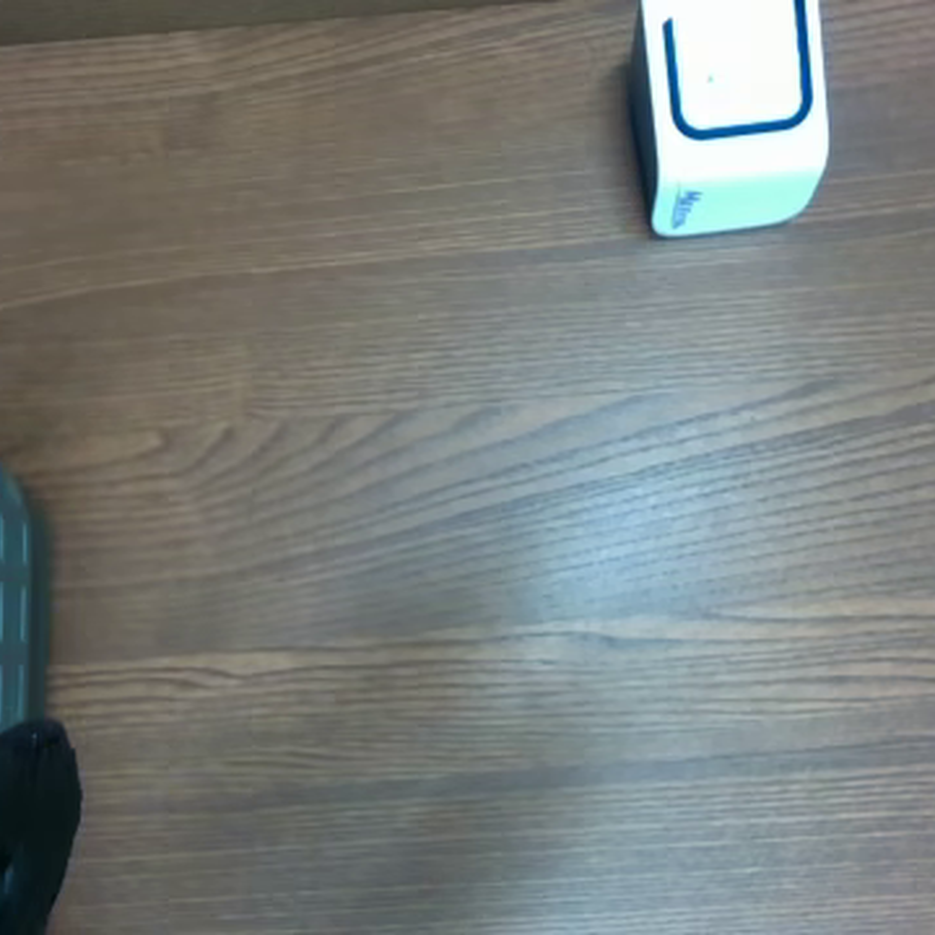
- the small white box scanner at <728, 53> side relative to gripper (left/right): Right
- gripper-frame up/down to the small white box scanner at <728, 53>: Up: 7.5 cm
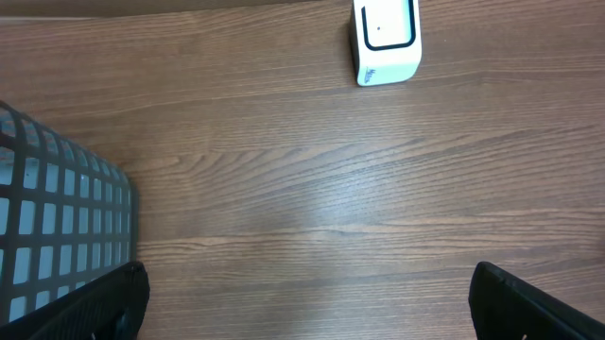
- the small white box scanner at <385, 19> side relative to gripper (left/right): Right
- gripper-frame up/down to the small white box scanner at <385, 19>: Up: 7.5 cm
